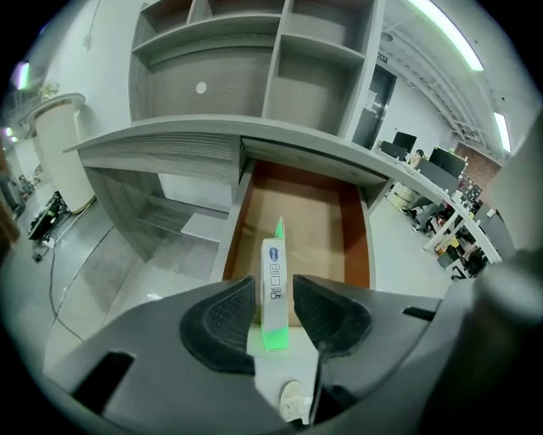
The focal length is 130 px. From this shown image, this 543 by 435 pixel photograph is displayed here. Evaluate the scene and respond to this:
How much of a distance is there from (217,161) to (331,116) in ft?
1.573

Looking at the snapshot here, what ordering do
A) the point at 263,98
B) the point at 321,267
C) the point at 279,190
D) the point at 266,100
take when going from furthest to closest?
the point at 263,98 > the point at 266,100 > the point at 279,190 > the point at 321,267

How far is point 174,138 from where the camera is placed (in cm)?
13.3

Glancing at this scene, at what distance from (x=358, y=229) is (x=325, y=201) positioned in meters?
0.088

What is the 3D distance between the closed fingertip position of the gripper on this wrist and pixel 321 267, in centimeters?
10.8

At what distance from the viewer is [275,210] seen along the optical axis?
0.729 feet

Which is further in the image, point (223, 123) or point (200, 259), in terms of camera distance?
point (200, 259)

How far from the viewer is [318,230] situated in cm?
21.3

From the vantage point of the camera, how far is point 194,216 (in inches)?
22.12

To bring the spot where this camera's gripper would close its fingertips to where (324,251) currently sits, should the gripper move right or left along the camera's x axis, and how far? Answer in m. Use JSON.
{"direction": "right", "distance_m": 0.079}

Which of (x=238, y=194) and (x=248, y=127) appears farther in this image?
(x=238, y=194)

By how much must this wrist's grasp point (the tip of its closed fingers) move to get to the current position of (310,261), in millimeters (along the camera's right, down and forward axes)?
(53, 19, 79)

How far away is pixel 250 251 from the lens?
0.186m

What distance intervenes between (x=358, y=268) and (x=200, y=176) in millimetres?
276

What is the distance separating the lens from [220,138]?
135 mm

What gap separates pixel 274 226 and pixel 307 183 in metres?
0.116

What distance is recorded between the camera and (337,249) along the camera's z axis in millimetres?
202

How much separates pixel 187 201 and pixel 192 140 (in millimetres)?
640

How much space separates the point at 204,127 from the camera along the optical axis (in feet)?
0.307

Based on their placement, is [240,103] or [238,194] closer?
[238,194]

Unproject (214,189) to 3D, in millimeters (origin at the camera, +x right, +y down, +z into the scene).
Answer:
(-283, -123, 590)

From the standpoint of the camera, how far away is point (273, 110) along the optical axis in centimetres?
40.2

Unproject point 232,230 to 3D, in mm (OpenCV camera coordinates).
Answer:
(-45, 18, 142)

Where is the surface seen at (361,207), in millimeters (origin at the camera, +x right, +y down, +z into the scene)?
(140, -12, 178)

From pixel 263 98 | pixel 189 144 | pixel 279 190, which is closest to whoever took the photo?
pixel 189 144

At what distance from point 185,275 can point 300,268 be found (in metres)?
0.715

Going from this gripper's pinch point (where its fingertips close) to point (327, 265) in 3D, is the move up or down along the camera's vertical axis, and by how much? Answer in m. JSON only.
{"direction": "down", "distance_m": 0.028}
